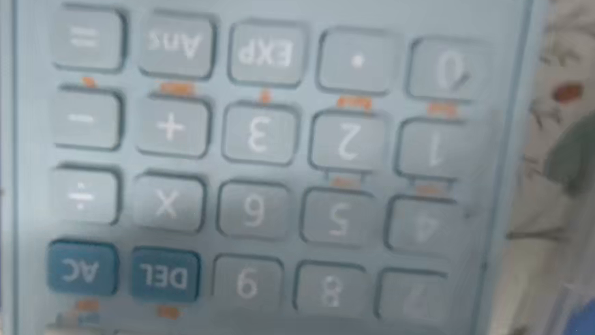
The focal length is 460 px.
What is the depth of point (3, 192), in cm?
7.1
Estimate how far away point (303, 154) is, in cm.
6.8
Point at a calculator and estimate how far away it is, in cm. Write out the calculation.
Pixel: (255, 205)
Opposite edges: (2, 290), (492, 290)
Apparent size = 492 - 2 = 490 px
Actual size: about 7.6 cm
Distance = focal length * actual size / apparent size = 460 * 7.6 / 490 = 7.1 cm
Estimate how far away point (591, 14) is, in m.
0.137
